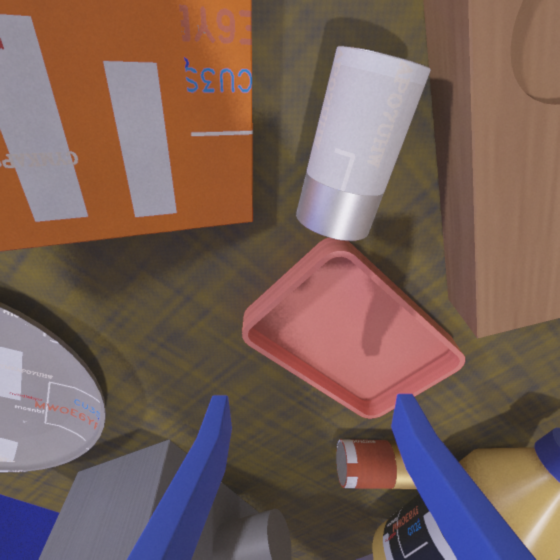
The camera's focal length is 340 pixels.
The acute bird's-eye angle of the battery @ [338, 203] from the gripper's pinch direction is 77°.
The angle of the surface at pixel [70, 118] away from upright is 71°.
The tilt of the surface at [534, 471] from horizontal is 85°.
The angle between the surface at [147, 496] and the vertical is 0°.
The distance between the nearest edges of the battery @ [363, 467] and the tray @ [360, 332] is 30 millimetres.
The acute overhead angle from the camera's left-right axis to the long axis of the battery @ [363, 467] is 5°.
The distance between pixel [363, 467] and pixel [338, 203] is 162 millimetres.
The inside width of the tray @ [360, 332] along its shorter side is 57 millimetres.
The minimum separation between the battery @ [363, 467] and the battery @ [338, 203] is 141 millimetres.
